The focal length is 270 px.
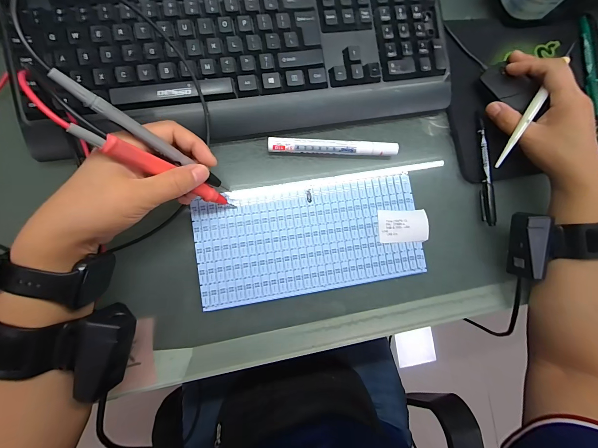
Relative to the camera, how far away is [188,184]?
219 millimetres

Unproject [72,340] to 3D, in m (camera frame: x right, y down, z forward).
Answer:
(-0.167, 0.086, 0.202)

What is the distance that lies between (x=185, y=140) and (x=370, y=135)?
20.3 centimetres

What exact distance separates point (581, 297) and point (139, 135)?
424 mm

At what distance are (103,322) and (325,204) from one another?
8.64 inches

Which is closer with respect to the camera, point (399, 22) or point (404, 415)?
point (399, 22)

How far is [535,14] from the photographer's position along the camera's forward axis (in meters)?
0.34

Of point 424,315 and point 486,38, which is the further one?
point 486,38

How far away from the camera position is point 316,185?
0.986ft

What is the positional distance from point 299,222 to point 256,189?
0.189ft

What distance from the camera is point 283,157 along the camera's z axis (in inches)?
11.82

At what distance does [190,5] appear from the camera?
0.861 ft

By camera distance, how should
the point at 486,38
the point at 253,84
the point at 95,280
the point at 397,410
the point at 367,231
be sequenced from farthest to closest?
the point at 397,410, the point at 486,38, the point at 367,231, the point at 253,84, the point at 95,280

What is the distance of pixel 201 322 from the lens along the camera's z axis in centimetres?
27.7

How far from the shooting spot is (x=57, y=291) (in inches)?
7.44

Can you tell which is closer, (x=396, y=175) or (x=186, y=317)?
(x=186, y=317)

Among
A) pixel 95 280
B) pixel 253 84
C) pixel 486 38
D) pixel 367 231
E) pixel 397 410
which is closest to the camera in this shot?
pixel 95 280

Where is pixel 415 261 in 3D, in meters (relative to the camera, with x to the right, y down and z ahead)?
(0.129, 0.042, 0.306)

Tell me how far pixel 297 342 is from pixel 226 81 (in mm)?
274

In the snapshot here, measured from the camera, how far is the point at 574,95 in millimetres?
271

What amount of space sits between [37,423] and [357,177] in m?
0.34

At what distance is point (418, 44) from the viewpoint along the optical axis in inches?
11.80

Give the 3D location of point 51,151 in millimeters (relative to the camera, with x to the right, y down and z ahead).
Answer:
(-239, -70, 264)
